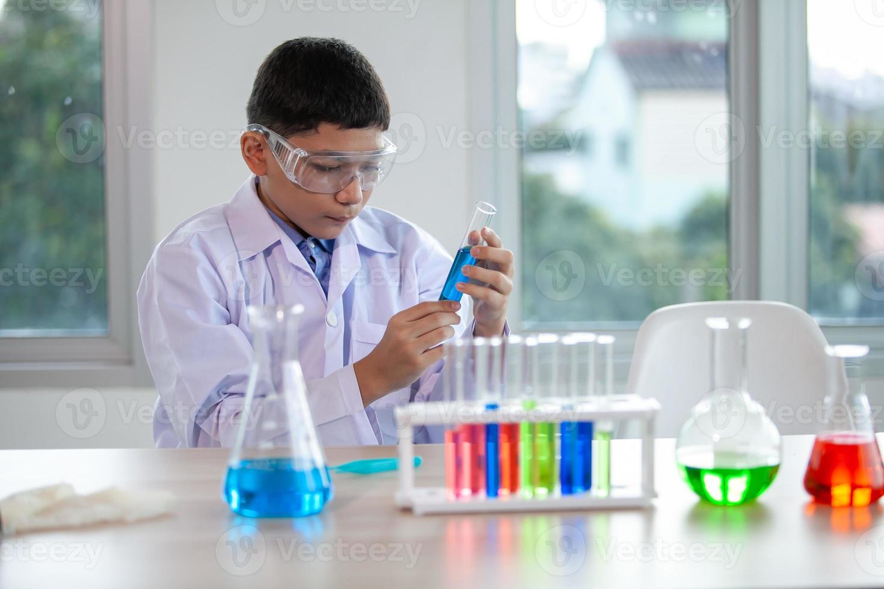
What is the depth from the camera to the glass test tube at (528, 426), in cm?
205.3
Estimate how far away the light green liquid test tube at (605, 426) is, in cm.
206.1
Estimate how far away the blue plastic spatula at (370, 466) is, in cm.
219.3
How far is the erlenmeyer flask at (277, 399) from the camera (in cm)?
202.0
